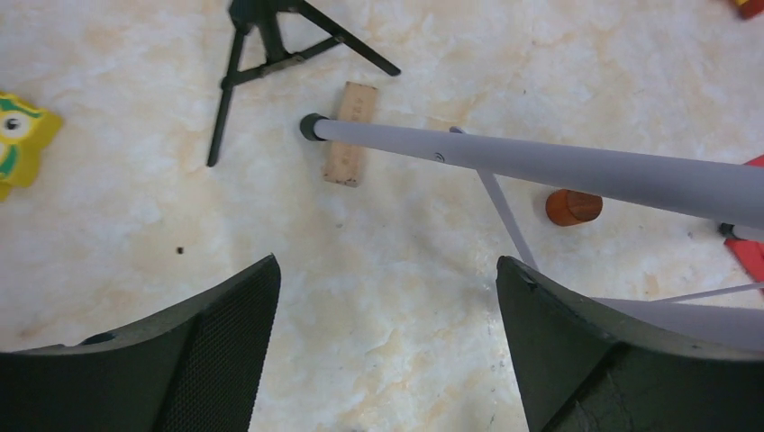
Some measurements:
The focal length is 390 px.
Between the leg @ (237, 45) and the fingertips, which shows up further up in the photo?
The leg @ (237, 45) is further up in the photo.
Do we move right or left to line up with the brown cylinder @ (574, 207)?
Right, no doubt.
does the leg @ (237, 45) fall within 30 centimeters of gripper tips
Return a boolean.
True
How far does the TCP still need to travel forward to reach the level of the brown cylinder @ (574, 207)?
10.2 centimeters more.
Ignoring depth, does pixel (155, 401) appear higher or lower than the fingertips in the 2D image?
In the 2D image, pixel (155, 401) appears lower than the fingertips.
